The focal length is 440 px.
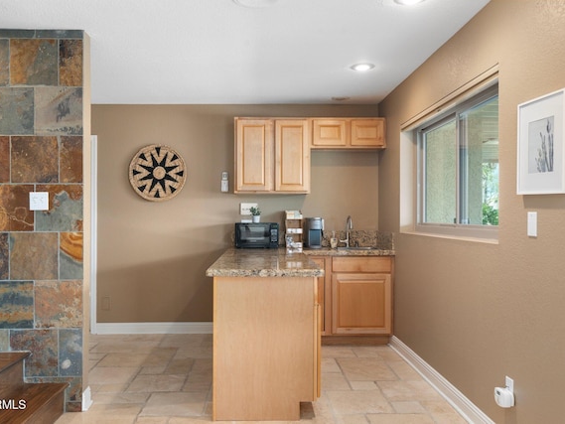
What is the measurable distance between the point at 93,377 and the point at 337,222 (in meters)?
2.71

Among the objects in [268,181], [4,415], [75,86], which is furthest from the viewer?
[268,181]

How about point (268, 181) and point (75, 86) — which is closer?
point (75, 86)

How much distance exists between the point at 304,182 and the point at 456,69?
1851mm

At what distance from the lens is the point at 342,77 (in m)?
3.74

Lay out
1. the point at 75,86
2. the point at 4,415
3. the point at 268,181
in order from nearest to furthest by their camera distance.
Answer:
the point at 4,415
the point at 75,86
the point at 268,181

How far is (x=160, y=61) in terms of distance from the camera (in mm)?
3289

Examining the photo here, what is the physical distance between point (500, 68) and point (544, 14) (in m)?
0.37

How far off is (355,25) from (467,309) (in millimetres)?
1858

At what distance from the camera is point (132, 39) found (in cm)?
287

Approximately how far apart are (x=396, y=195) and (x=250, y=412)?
2372mm

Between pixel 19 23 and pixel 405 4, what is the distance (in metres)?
2.29

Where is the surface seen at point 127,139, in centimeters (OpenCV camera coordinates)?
(-163, -76, 458)

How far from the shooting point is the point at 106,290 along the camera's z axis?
458 centimetres

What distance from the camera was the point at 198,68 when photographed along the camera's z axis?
11.3 feet

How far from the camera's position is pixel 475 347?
2.58m

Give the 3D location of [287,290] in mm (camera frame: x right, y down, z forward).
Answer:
(29, 464, 2593)

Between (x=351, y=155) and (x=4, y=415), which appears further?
(x=351, y=155)

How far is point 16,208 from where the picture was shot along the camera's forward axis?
9.01 feet

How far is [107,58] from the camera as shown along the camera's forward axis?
10.6 ft

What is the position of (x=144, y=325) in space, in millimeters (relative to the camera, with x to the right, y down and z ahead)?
(-1455, 1192, 4580)

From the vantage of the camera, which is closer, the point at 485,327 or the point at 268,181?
the point at 485,327

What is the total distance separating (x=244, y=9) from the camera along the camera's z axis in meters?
2.48
